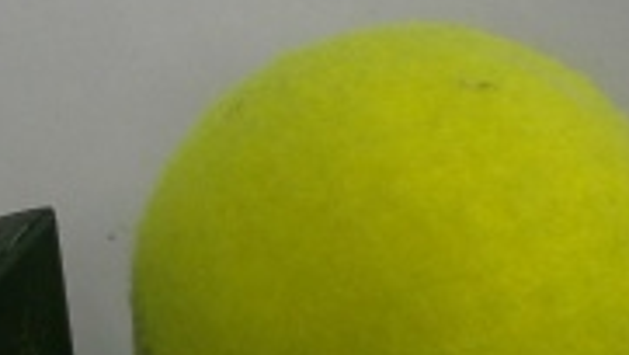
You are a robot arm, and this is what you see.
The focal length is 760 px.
**Point to the ball, then give the depth in cm. (Use N/A if it's out of view.)**
(418, 301), 6.4 centimetres

**How far away does the spot at pixel (356, 78) sit from the point where this was shot?**
7.4 centimetres.

